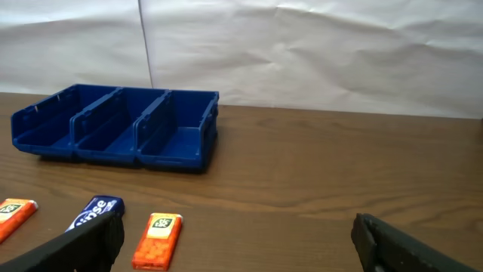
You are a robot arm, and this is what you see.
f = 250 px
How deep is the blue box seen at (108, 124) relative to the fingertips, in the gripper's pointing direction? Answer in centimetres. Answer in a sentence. The approach depth from the fingertips to the blue box seen at (108, 124) is about 31.7cm.
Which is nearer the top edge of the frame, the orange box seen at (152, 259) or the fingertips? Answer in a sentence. The fingertips are nearer the top of the frame than the orange box seen at (152, 259).
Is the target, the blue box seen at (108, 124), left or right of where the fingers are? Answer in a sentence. Compared with the jaws, the blue box seen at (108, 124) is off to the left.
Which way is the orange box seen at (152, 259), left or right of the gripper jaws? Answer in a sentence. With respect to the fingers, the orange box seen at (152, 259) is located on the left.
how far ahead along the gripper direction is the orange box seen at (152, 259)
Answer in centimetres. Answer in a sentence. The forward offset of the orange box seen at (152, 259) from the gripper's fingertips along the gripper's axis is 8.4cm.
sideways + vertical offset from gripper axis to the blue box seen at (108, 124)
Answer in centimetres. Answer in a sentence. Aligning the claw with the blue box seen at (108, 124) in the tool frame takes 23.9cm to the left and 11.0cm down.
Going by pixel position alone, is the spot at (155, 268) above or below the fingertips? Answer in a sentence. The spot at (155, 268) appears below the fingertips in the picture.
